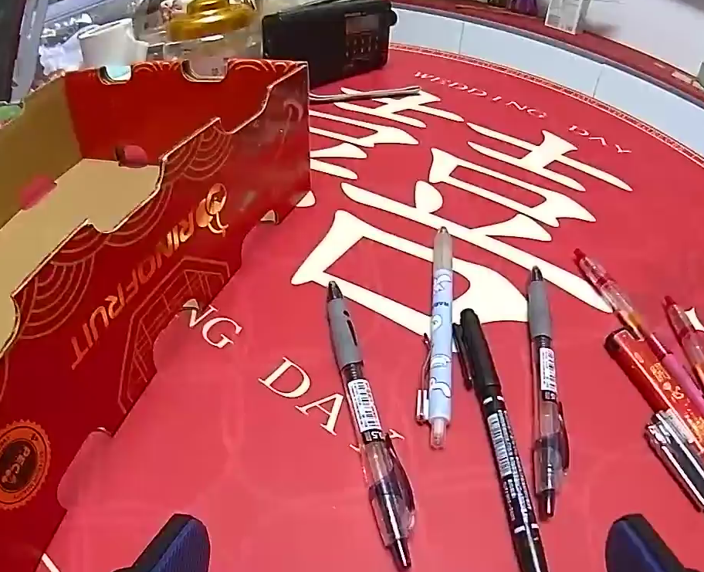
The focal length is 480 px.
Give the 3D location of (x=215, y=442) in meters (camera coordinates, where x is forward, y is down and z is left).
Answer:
(0.184, 0.062, 0.058)

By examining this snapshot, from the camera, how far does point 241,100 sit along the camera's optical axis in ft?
0.958

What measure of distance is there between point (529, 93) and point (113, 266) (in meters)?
0.488

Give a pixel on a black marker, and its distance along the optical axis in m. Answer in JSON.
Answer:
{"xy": [504, 452], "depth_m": 0.170}

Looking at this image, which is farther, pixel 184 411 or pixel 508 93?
pixel 508 93

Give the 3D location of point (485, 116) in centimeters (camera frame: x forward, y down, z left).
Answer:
(42.3, -16.6, -12.1)

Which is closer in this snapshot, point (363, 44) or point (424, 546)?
point (424, 546)

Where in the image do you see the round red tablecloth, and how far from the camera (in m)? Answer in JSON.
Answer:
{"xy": [573, 205], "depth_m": 0.315}

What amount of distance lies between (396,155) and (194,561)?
31.7cm

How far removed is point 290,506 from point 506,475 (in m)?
0.084

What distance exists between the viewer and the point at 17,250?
0.291 metres

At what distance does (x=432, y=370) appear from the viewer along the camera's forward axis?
0.657 ft

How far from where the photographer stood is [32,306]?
132 mm

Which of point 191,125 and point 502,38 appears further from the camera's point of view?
point 502,38

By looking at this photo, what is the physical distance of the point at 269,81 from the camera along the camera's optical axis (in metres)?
0.274

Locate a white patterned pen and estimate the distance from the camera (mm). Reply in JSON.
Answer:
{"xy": [440, 336], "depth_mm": 212}

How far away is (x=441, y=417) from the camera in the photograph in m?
0.183

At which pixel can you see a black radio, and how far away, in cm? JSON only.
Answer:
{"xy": [334, 39], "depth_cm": 45.1}

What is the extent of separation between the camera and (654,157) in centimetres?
40.0

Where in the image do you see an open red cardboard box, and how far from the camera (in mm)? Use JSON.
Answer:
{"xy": [95, 321], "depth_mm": 165}

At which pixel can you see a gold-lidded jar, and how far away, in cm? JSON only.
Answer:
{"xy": [207, 16], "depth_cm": 40.4}

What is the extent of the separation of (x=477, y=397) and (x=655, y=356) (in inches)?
4.08

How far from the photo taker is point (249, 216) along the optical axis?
10.10 inches
